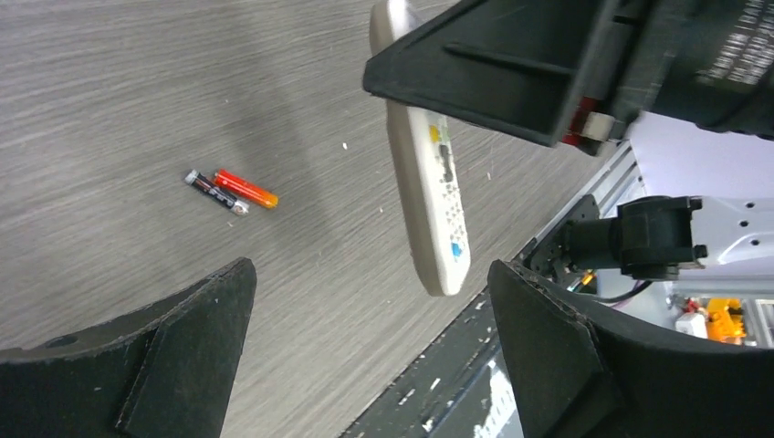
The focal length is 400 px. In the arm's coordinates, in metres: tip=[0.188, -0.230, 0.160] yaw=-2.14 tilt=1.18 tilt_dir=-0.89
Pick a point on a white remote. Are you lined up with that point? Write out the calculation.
White remote: at (417, 131)
Spot straight below the gripper: (247, 282)
Offset right in the picture ≈ 0.010 m
Offset up in the picture ≈ 0.054 m
Picture right, in the arm's axes = (cos(yaw), sin(yaw)) = (cos(-2.14), sin(-2.14)) = (-0.539, -0.842)
Picture up, in the arm's axes = (-sin(yaw), cos(yaw)) = (0.842, -0.539)
Move = offset right × picture right + offset up × picture up = 0.010 × (-0.539, -0.842) + 0.054 × (0.842, -0.539) = (0.040, -0.038) m
New position = tip + move = (0.188, -0.230) + (0.040, -0.038) = (0.228, -0.268) m
Distance to move = √(0.040² + (-0.038)²) = 0.055 m
Lined up (within 0.02 m)? 0.055 ≥ 0.02, so no
